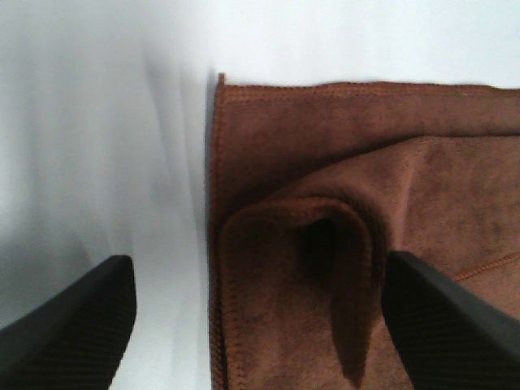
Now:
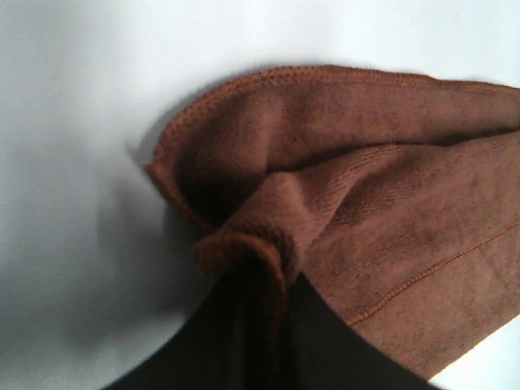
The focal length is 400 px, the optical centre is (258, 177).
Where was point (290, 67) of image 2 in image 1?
[361, 85]
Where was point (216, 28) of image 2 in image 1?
[304, 61]
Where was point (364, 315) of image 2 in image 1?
hidden
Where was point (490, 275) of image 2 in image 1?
out of view
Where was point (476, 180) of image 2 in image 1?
out of view
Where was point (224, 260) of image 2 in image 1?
moved
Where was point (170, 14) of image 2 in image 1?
[272, 54]
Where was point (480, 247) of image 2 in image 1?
out of view
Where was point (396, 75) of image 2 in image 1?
[457, 87]
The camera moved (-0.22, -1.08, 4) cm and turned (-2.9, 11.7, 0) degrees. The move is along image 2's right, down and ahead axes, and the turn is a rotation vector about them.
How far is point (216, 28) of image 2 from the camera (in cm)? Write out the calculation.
Same point in image 1: (304, 61)
Lens distortion: small
With the camera's turn undone = (304, 61) rotated by (2.9, -11.7, 0) degrees = (222, 39)
Parallax in y = 39 - 28 = 11 px
Pixels from centre = 39 - 177 = -138 px
Depth = (focal length · move down - pixels from centre · move ahead) / parallax = (400 · (-1.08) - (-138) · 4) / 11 = (-432 - (-552)) / 11 = 120 / 11 = 10.9 cm
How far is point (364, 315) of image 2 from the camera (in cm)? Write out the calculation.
Same point in image 1: hidden, so can't triangulate
Depth by eye ≈ 15.3 cm
